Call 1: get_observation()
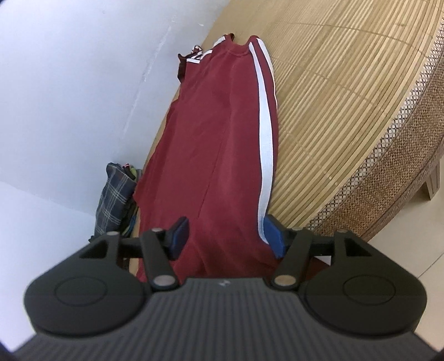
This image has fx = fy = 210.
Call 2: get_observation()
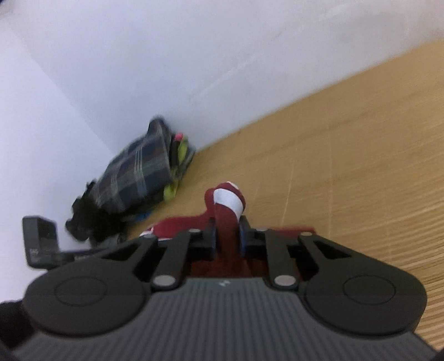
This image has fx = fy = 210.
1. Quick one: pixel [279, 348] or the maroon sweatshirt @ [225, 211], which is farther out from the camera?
maroon sweatshirt @ [225, 211]
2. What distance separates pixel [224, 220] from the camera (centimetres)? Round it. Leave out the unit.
14
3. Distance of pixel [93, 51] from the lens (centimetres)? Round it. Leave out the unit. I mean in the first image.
57
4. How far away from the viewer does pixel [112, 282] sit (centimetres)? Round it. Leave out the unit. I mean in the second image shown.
6
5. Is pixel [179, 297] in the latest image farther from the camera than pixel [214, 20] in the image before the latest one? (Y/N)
N.
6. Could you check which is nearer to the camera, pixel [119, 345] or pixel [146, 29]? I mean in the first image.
pixel [119, 345]
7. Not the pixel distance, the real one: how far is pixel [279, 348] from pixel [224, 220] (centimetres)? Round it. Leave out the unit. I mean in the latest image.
10
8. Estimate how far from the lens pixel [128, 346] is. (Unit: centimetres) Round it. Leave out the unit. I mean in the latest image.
4
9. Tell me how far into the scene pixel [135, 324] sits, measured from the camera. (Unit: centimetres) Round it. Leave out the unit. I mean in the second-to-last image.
4
